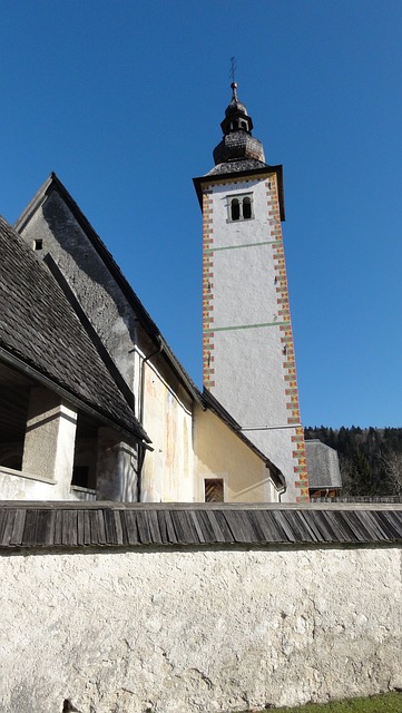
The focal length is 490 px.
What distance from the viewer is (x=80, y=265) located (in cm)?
915

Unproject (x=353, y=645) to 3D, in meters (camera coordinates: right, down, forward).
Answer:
(1.15, 2.18, 3.71)

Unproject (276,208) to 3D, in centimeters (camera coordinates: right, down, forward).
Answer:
(272, -530, 1764)

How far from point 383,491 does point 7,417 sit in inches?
2294

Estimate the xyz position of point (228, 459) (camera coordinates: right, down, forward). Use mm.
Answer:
(708, 2619, 12492)

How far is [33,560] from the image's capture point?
11.2 feet

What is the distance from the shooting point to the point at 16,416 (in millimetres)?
7805

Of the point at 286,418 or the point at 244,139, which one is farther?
the point at 244,139

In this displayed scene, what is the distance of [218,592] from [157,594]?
459mm

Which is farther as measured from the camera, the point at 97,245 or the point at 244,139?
the point at 244,139

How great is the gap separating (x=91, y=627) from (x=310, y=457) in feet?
138

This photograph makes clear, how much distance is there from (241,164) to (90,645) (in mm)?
18562

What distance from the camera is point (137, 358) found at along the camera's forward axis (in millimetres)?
8195

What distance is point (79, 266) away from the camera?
9.15 metres

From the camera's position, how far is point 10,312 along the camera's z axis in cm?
547

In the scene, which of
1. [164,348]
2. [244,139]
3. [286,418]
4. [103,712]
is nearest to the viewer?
[103,712]

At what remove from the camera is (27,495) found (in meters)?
5.04

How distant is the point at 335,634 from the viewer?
373 centimetres

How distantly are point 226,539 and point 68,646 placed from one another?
130cm

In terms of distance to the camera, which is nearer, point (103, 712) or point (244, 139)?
point (103, 712)

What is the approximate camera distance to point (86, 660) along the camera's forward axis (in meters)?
3.33

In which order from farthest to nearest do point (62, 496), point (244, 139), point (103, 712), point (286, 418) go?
point (244, 139) > point (286, 418) > point (62, 496) > point (103, 712)

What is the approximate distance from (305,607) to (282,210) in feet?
62.6
